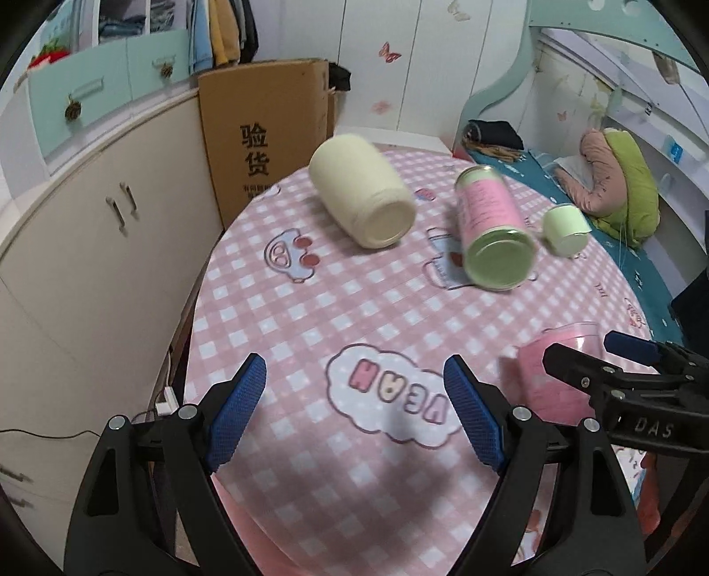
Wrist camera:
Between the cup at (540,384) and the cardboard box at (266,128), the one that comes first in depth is the cup.
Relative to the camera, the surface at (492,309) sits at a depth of 21 centimetres.
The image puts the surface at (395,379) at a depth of 17 centimetres.
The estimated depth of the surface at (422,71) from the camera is 114 centimetres.
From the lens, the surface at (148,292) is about 66 centimetres away.
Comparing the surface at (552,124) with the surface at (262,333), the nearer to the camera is the surface at (262,333).
